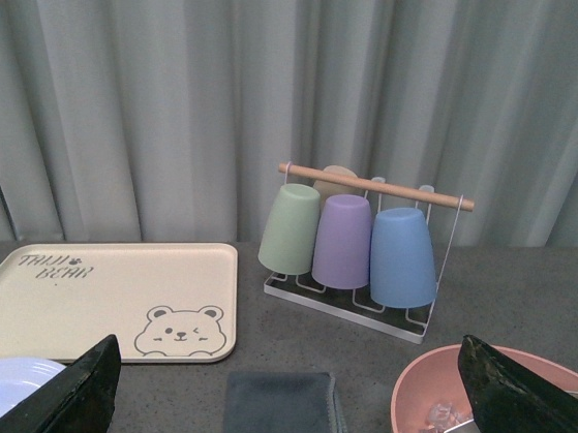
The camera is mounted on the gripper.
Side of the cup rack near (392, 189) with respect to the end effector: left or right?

I'm going with right.

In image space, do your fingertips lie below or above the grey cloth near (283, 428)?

In the image, the fingertips are above the grey cloth near (283, 428).

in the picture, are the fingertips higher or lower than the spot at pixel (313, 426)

In the picture, the fingertips appear higher than the spot at pixel (313, 426).

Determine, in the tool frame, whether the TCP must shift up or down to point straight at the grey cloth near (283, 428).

Move the gripper down.

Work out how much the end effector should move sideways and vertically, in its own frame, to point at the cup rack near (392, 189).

The gripper should go 0.167m to the right and 0.115m down.

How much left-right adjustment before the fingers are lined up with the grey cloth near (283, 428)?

About 0.027m to the right, I think.

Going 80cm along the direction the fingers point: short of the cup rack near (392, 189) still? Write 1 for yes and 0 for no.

0

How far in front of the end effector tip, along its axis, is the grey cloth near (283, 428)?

I'd say 0.187m.

